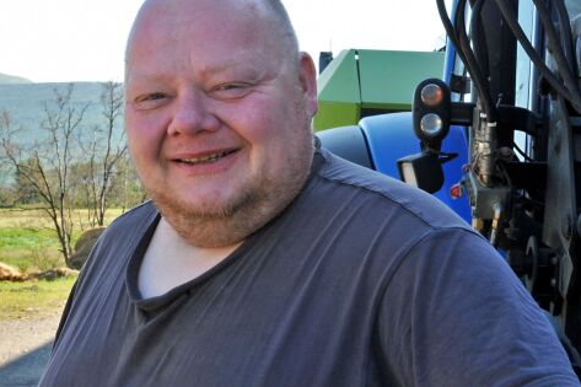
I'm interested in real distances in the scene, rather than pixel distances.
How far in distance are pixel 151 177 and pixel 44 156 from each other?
28646mm

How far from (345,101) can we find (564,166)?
18.5 ft

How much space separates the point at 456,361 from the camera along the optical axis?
1.66 meters

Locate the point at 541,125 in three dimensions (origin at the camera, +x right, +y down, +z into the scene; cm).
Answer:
(68, -18, 358)

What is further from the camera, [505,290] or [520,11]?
[520,11]

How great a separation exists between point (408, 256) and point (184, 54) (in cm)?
55

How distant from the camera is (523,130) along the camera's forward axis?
3552 mm

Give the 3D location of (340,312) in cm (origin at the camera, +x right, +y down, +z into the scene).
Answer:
(7, 17, 182)

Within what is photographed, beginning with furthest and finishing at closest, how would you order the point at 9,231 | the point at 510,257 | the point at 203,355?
the point at 9,231 > the point at 510,257 > the point at 203,355

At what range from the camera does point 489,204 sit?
3.45m

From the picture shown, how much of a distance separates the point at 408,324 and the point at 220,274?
40 centimetres

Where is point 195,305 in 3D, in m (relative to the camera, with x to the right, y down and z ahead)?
(-0.15, 0.17, 2.02)

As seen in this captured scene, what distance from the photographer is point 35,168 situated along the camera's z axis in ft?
93.3

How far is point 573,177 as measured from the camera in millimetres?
3234

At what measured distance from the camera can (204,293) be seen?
2.02m

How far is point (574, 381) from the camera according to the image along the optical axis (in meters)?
1.60

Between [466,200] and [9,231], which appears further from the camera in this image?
[9,231]

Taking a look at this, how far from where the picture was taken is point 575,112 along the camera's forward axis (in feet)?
11.0

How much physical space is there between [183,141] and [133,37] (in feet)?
0.67

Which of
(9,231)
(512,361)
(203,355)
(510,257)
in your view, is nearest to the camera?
(512,361)

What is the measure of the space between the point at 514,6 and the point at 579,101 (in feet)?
1.56

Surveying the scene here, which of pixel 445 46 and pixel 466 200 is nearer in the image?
pixel 466 200

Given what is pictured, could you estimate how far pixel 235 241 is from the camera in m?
2.08
